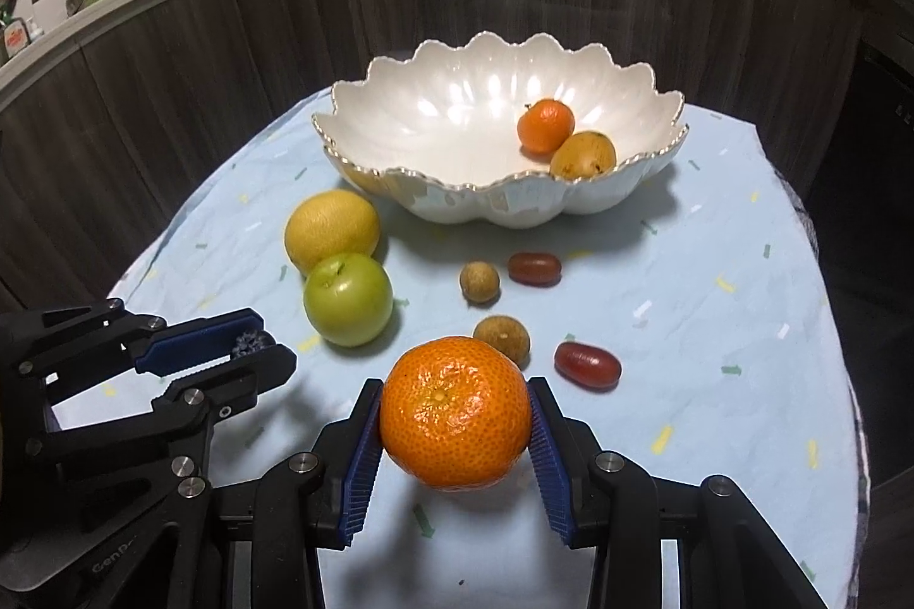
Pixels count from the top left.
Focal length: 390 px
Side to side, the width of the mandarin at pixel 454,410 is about 0.041 m.
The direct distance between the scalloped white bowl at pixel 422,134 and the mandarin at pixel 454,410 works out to 0.301 m.
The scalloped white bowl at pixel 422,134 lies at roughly 0.340 m from the camera.
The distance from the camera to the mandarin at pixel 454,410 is 0.094 m.
